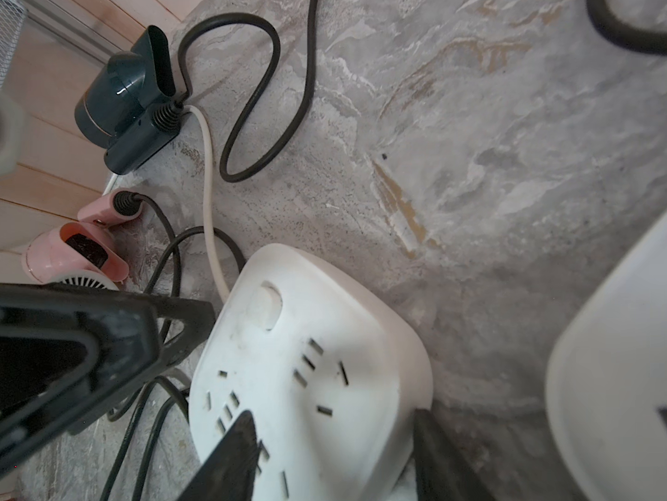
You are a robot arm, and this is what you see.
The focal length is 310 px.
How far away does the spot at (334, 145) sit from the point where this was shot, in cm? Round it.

17 centimeters

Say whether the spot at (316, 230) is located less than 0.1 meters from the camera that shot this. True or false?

false

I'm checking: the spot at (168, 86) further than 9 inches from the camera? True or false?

true

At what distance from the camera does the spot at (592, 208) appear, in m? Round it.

0.09 meters

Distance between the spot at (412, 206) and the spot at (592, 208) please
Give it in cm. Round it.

6 centimeters

